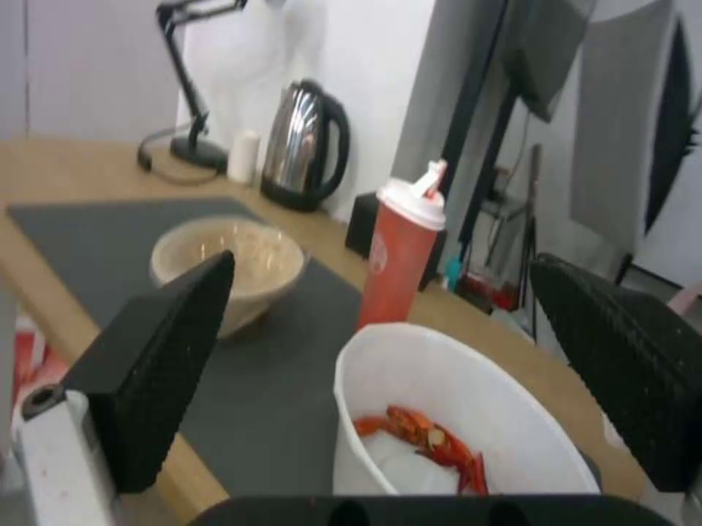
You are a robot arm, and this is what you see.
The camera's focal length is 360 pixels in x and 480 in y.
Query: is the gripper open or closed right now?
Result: it's open
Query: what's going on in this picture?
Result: a gripper camera looks over a wooden table with a dark mat, a cream bowl, a red lidded cup, a kettle, a lamp and a white container holding red shellfish scraps.
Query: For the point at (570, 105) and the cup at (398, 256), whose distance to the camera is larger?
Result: From the camera's viewpoint, the farther of the point at (570, 105) and the cup at (398, 256) is the point at (570, 105).
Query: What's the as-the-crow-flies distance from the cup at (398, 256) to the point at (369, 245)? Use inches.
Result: The cup at (398, 256) and the point at (369, 245) are 15.0 inches apart.
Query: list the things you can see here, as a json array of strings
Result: ["desk lamp", "electric kettle", "white cylinder", "cream bowl", "red cup with white lid", "white container", "red shellfish scraps", "dark grey mat", "wooden table", "black gripper fingers"]
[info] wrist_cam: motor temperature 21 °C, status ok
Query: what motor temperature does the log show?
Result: 21 °C
